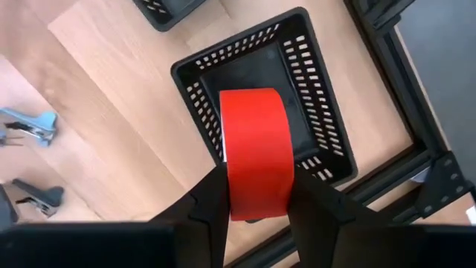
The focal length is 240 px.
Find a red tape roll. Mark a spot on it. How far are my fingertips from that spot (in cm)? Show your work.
Where the fingertips would meet: pixel (260, 175), depth: about 10.9 cm
Red tape roll: pixel (256, 135), depth: about 8.8 cm
Ahead = object depth - fingertip depth = 8.8 - 10.9 = -2.1 cm
Right of the fingertips: about -0.3 cm
Down from the fingertips: about -1.8 cm
Total distance = sqrt(ahead^2 + right^2 + down^2) = sqrt((-2.1)^2 + (-0.3)^2 + (-1.8)^2) = 2.8 cm
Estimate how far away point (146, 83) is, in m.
0.235
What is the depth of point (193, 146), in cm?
25.7
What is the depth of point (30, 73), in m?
0.222
